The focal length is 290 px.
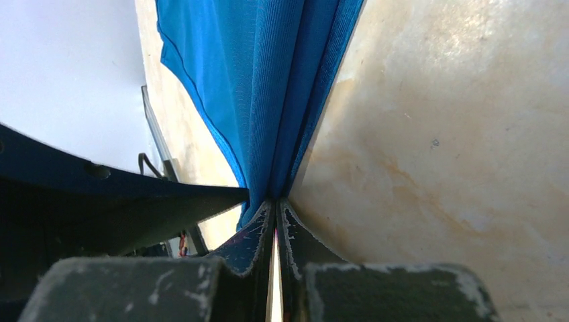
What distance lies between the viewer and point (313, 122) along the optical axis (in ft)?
0.364

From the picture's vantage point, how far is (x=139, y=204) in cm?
11.3

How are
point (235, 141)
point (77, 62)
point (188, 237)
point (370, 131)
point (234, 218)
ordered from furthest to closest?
point (77, 62) > point (188, 237) > point (234, 218) > point (235, 141) > point (370, 131)

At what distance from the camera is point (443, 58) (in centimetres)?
6.4

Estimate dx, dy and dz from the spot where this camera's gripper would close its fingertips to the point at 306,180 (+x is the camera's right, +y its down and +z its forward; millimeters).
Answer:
(13, -13, -22)

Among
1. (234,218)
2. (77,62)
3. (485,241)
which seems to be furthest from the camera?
(77,62)

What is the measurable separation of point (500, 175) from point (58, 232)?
13.4cm

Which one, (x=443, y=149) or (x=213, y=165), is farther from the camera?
(x=213, y=165)

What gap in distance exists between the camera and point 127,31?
0.518 meters

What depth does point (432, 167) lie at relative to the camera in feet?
0.238

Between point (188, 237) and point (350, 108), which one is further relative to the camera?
point (188, 237)

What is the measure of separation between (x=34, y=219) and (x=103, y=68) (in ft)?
1.826

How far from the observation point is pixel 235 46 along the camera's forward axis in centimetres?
14.4

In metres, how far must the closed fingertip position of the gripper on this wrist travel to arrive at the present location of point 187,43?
0.162

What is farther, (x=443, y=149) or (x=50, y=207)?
(x=50, y=207)

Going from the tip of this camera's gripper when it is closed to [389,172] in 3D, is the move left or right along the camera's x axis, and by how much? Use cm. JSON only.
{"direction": "right", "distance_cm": 3.5}

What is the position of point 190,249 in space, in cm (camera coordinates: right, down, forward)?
(-13.4, 12.3, 41.4)

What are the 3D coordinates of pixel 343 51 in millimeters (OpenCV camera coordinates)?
(18, -35, 89)

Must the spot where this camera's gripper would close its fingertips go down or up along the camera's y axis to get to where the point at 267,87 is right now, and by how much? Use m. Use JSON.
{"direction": "up", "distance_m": 0.049}

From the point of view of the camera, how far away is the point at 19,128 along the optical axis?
538mm

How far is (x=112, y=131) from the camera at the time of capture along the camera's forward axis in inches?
25.21

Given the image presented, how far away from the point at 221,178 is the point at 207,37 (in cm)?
11.1

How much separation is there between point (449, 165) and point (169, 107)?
377mm

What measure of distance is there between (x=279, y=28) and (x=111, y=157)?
71.7 cm

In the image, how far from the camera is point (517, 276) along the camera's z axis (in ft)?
0.200

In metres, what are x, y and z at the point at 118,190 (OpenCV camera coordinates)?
(-0.061, 0.010, 0.107)

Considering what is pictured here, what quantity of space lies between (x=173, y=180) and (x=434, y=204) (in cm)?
44.8
